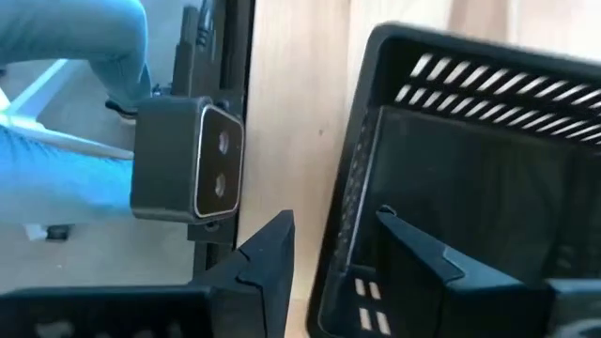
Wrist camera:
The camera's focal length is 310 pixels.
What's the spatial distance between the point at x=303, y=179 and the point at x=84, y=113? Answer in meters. 0.52m
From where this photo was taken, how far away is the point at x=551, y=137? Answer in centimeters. 15cm
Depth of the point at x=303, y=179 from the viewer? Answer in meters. 0.16m
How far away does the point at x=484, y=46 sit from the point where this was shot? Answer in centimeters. 10cm
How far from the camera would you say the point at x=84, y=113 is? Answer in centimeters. 51cm
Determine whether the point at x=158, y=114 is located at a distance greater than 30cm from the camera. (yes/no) No
